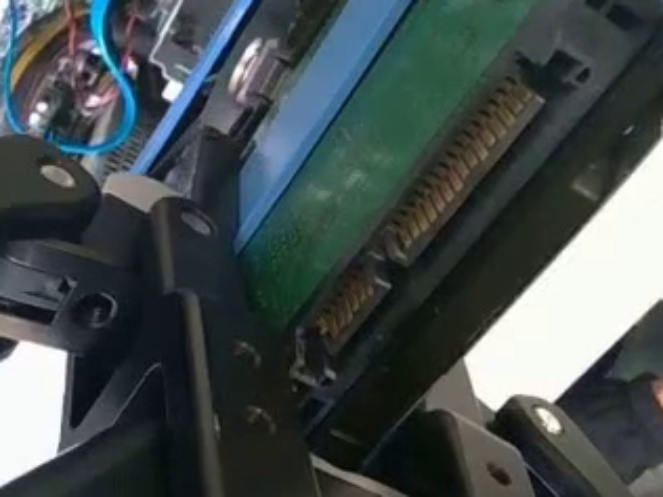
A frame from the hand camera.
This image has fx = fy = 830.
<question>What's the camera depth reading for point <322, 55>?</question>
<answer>It's 13.1 centimeters away.</answer>
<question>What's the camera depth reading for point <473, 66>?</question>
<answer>It's 9.9 centimeters away.</answer>
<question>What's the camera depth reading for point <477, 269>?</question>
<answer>It's 10.2 centimeters away.</answer>
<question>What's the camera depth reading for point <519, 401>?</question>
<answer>It's 12.4 centimeters away.</answer>
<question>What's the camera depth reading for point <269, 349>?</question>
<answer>It's 9.5 centimeters away.</answer>
